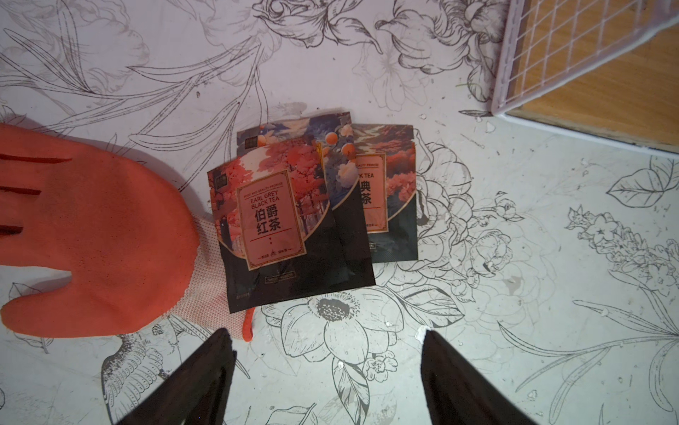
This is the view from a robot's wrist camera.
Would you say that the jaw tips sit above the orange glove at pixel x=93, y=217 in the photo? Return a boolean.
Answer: false
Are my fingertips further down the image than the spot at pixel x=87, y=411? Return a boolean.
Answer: false
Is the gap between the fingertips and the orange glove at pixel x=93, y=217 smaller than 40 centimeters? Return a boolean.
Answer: true
